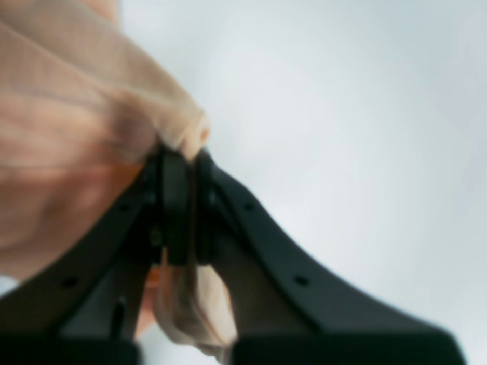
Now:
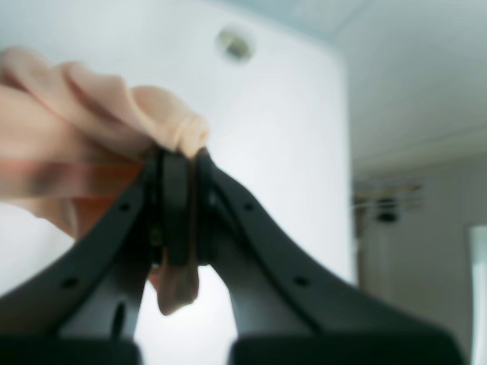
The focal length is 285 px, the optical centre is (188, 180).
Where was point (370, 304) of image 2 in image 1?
on the gripper
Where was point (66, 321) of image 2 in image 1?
on the gripper
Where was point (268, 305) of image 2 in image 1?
on the gripper
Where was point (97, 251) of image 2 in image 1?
on the gripper
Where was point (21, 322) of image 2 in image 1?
on the gripper
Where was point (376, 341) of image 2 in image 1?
on the gripper
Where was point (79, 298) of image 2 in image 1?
on the gripper
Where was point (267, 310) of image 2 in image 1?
on the gripper
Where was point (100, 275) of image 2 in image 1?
on the gripper
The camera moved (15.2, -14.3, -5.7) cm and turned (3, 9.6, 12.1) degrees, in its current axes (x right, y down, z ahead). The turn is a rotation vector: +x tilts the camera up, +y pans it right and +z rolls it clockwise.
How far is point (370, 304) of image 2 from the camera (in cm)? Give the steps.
Match in image 1: it moves with the camera, so can't triangulate
Depth by eye ≈ 5.3 cm
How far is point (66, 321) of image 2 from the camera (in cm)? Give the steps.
Match in image 1: it moves with the camera, so can't triangulate
Depth by eye ≈ 4.9 cm
